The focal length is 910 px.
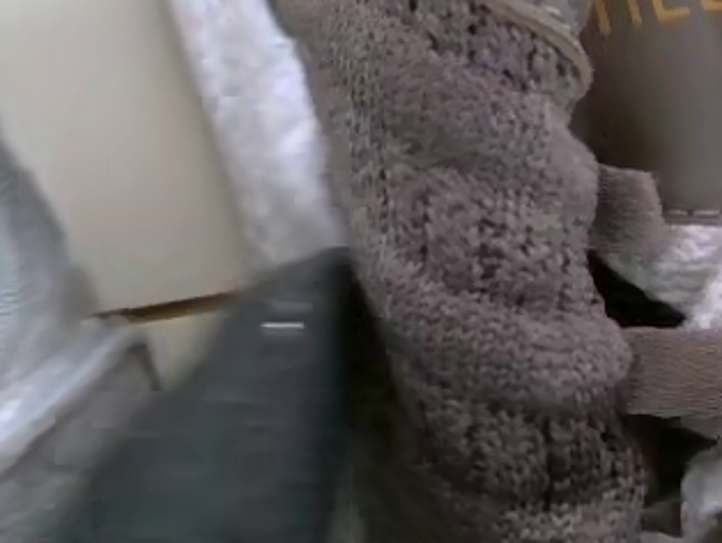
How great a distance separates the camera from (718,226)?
8.6 cm

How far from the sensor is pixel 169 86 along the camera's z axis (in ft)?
0.46

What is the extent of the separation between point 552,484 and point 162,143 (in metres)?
0.08

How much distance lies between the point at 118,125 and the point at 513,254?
80 mm

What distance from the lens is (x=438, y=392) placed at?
0.08 meters

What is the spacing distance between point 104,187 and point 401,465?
0.217 feet

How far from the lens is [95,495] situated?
0.07 metres

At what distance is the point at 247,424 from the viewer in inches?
2.81

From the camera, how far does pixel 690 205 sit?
88 mm

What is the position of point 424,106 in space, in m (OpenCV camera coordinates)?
(0.006, -0.015, 0.079)

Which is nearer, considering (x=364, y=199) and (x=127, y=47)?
(x=364, y=199)

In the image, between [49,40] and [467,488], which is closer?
[467,488]

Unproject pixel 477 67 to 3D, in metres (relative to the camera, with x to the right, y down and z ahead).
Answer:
(0.010, -0.018, 0.079)

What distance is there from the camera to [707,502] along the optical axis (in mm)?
84

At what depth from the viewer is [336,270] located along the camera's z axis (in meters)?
0.09

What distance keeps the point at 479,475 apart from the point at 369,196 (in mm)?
26

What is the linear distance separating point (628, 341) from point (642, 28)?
0.03 metres

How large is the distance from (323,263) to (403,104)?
22 millimetres

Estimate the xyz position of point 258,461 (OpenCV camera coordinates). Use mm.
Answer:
(-7, 14, 70)

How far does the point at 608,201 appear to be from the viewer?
0.285ft

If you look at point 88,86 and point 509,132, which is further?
point 88,86
